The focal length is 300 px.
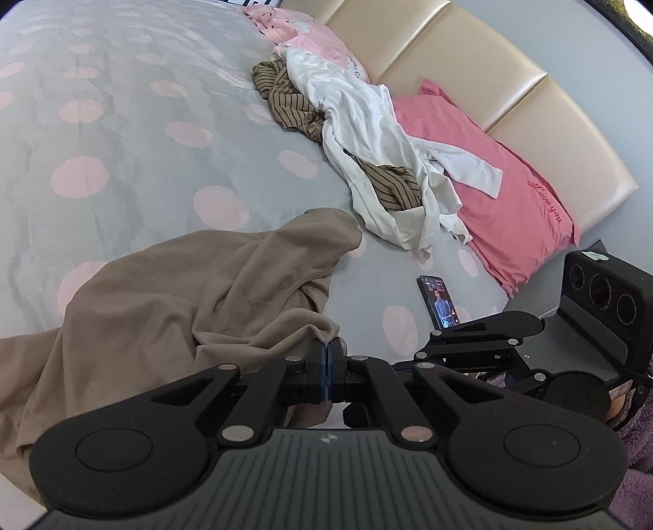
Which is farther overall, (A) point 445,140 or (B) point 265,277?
(A) point 445,140

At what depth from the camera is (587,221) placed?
2.219 feet

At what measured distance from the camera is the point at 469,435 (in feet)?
0.178

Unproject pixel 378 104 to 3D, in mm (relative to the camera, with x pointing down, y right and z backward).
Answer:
(-336, 99, -538)

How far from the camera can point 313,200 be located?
1.457 ft

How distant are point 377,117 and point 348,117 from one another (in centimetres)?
5.7

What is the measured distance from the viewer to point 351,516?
1.48 inches

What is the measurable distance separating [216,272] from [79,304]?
0.421 feet

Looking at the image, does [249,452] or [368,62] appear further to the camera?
[368,62]

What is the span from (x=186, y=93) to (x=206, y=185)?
0.810 feet

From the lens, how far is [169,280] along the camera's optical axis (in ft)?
0.768

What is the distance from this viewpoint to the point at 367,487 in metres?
0.044

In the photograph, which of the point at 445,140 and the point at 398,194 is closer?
the point at 398,194

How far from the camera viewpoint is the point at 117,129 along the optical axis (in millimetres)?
307

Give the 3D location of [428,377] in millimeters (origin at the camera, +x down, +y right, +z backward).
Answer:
(33, 31, -87)

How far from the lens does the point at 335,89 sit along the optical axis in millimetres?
518

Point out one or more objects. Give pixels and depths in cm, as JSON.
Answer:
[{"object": "phone", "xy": [439, 299], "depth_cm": 47.5}, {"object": "brown garment", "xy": [195, 293], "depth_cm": 24.1}, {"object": "pink pillow", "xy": [503, 196], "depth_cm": 69.2}, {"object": "bed", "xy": [122, 134], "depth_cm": 30.7}]

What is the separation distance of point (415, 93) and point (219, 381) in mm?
1195
